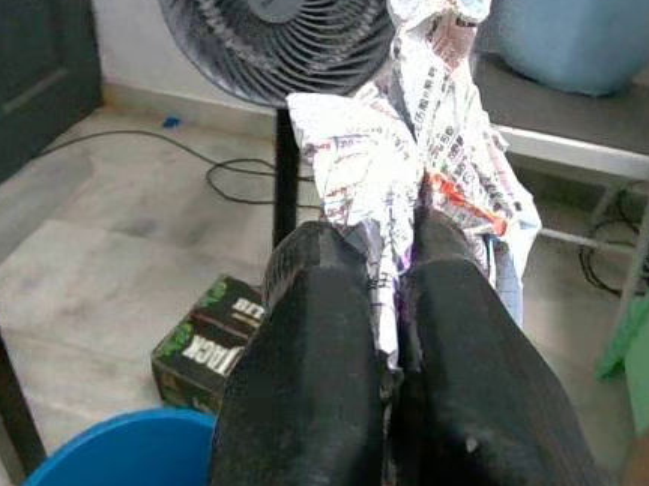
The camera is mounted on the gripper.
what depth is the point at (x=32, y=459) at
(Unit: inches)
About 32.9in.
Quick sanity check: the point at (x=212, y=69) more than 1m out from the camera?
No
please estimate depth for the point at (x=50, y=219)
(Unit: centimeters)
It's roughly 124.7cm from the lens.
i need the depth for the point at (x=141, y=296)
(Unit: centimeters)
Looks like 112.1cm.
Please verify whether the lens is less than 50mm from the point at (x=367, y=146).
No
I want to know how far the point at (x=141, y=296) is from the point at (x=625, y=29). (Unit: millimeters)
Straight line: 969mm.
